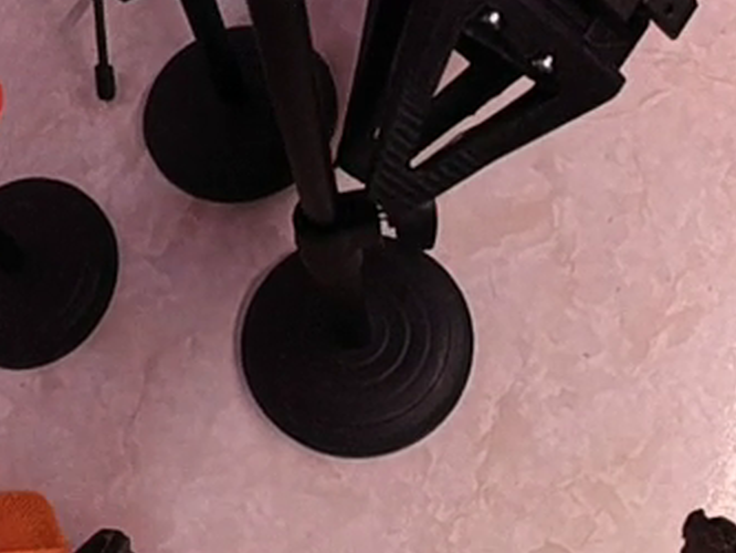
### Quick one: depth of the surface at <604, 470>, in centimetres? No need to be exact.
About 35 centimetres from the camera.

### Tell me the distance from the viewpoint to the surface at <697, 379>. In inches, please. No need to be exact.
Approximately 14 inches.

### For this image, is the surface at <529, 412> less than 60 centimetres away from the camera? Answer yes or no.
yes

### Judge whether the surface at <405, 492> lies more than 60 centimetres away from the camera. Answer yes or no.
no

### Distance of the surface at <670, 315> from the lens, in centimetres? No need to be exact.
38 centimetres, roughly.

